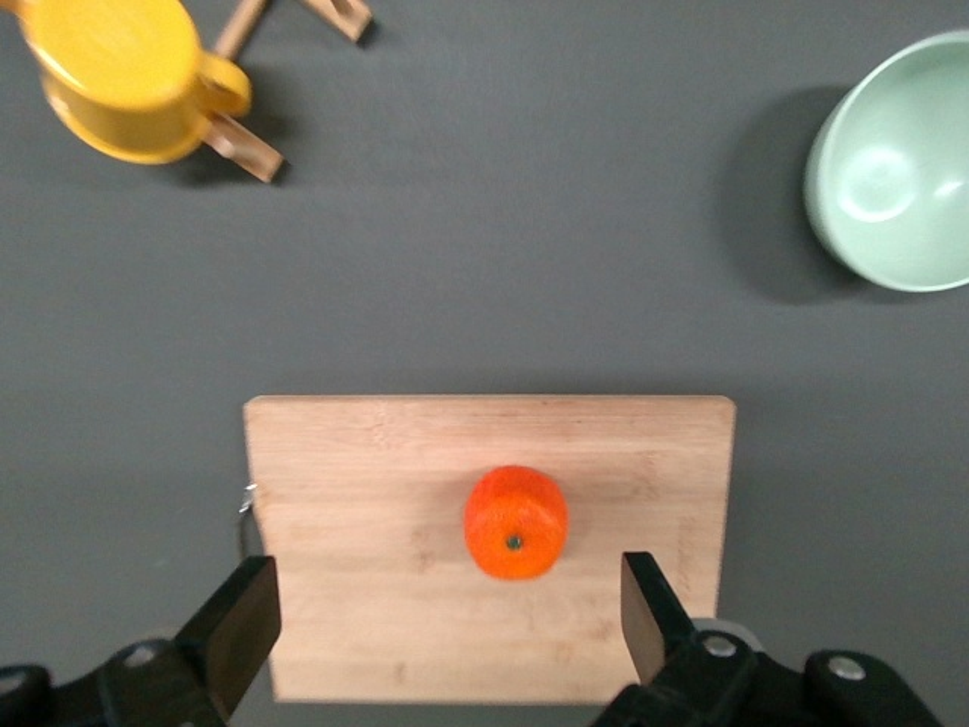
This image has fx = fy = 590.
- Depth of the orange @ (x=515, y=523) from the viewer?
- 355 millimeters.
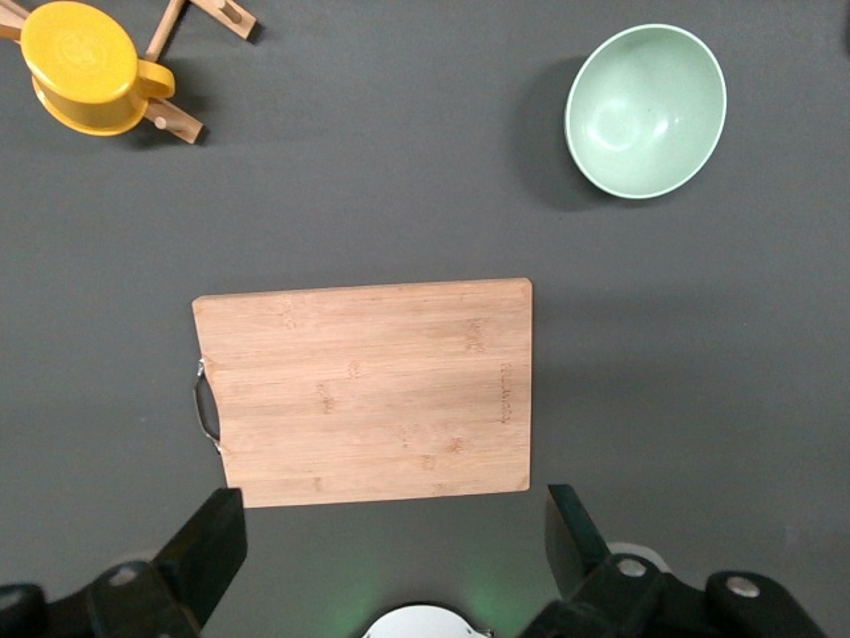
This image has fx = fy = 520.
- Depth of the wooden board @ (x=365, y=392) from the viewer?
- 530 millimeters.
